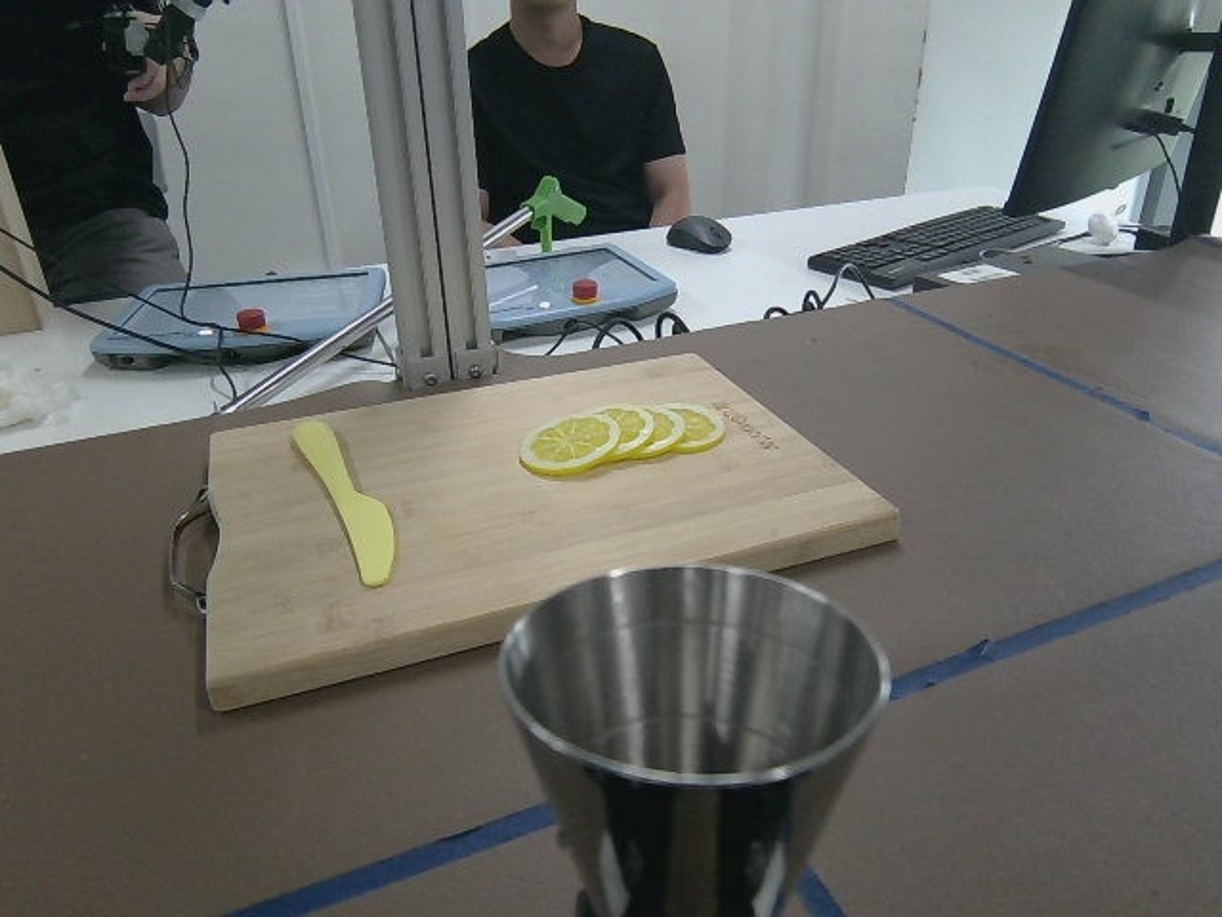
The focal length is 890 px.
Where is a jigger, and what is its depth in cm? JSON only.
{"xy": [694, 705], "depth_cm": 14.2}
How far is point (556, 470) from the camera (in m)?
0.484
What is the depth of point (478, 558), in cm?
41.9
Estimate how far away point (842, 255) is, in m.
1.214
